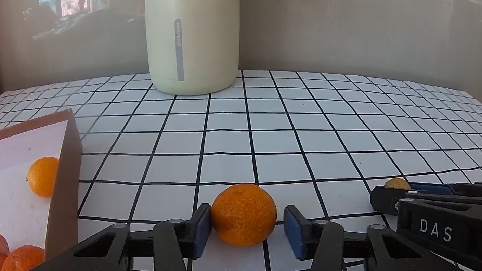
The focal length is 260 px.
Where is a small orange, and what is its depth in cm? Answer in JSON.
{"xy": [243, 211], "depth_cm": 13.3}
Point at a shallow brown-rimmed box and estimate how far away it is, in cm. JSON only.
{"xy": [61, 236], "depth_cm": 11.3}
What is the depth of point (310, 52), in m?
0.438
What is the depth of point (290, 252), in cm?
15.2
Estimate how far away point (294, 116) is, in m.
0.296
